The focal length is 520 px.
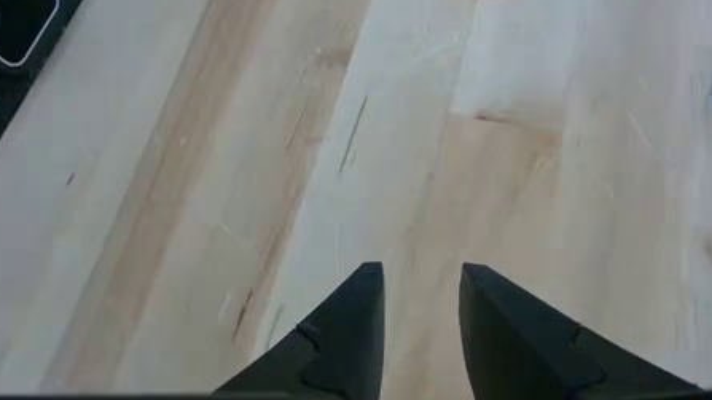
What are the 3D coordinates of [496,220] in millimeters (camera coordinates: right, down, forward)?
(50, 7, 183)

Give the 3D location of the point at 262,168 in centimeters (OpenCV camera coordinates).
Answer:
(-3.7, -1.3, 20.6)

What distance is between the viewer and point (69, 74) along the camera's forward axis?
24.0 centimetres

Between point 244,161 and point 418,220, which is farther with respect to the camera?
point 244,161

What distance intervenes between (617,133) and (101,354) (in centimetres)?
20.3

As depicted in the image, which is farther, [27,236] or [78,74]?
[78,74]

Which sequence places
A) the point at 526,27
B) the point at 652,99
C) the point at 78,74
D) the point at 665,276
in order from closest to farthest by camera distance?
the point at 665,276 → the point at 652,99 → the point at 526,27 → the point at 78,74

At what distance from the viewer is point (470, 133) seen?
0.649 feet

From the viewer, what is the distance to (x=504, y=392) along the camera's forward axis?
0.263 feet

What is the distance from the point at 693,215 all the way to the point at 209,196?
17.6 cm

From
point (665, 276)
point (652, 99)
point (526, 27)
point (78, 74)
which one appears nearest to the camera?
point (665, 276)

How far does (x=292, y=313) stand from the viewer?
18.2cm

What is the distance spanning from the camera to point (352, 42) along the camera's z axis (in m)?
0.223

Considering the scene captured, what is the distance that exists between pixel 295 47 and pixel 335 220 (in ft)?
0.273

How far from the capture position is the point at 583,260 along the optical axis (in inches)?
6.81

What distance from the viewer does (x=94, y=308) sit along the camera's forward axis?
0.194m

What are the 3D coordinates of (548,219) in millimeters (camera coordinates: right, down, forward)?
(68, 7, 180)

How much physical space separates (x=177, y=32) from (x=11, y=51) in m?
0.068

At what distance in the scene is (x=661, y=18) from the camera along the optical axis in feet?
0.670

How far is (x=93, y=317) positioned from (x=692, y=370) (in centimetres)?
20.4

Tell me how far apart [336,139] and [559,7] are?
0.359 ft

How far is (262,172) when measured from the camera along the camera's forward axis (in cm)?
20.5

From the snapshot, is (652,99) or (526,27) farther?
(526,27)
